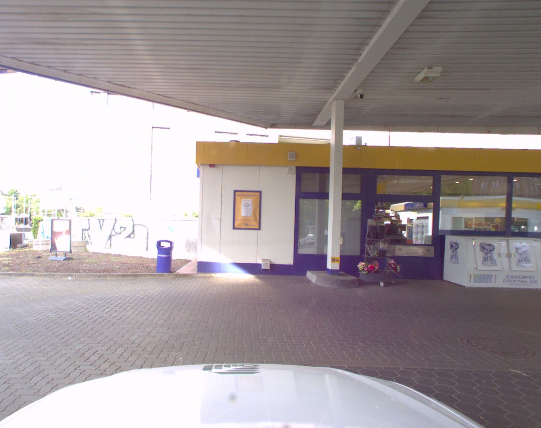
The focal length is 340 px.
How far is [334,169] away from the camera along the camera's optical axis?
8696 millimetres

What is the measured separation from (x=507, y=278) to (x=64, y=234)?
13.7 meters

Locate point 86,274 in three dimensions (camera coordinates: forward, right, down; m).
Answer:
(8.88, -5.08, 1.63)

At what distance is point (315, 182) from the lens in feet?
32.0

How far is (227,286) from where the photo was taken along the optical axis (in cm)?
786

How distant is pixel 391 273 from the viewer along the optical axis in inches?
380

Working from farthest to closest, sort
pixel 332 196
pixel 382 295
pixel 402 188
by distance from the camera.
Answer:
pixel 402 188
pixel 332 196
pixel 382 295

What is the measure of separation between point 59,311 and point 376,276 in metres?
6.78

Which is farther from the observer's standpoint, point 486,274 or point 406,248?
point 406,248

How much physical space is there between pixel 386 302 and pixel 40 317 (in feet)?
20.5

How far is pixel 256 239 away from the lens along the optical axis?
9386 mm

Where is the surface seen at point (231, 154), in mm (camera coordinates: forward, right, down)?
(9321, -1088, -1572)

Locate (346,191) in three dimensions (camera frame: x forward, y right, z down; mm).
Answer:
(9753, 2010, -605)

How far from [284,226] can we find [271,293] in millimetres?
2573

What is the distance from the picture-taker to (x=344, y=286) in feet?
26.2

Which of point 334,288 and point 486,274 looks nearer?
point 334,288

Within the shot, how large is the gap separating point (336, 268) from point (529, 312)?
357cm

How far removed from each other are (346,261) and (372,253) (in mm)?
1123

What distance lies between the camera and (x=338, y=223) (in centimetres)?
865

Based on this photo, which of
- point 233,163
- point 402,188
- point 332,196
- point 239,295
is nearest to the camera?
point 239,295

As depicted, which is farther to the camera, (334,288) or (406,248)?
(406,248)

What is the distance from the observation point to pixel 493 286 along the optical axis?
29.3ft

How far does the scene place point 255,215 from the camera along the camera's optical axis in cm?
934
